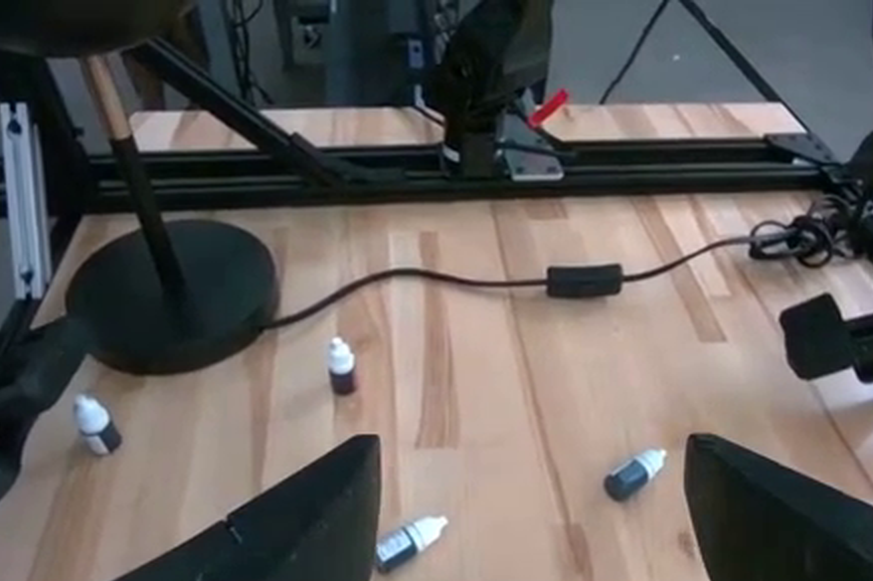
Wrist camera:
Guess how far the bottle at [97, 429] is from the lens. Round it. From the look of it, the bottle at [97, 429] is 41 cm from the camera.
What lateral offset do the fingertips have to make up to be aligned with the bottle at [97, 429]? Round it. I need to move sideways to line up with the bottle at [97, 429], and the move is 25 cm to the left.
